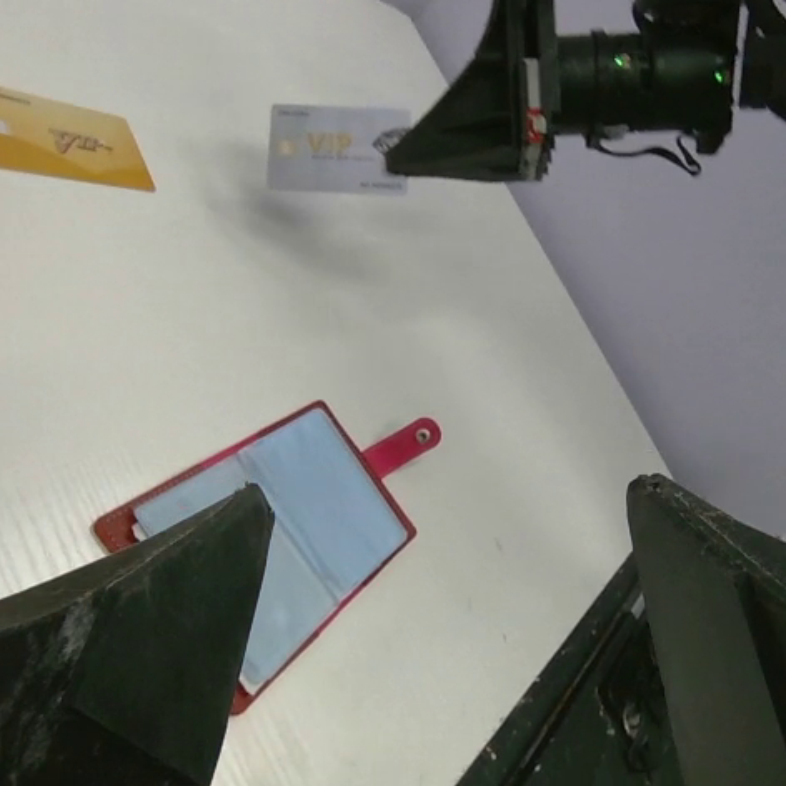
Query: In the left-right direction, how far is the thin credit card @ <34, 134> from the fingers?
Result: 226 mm left
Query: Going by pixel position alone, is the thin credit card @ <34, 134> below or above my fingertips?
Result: Above
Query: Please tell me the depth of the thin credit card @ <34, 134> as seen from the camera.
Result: Roughly 338 mm
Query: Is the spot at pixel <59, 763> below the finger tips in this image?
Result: Yes
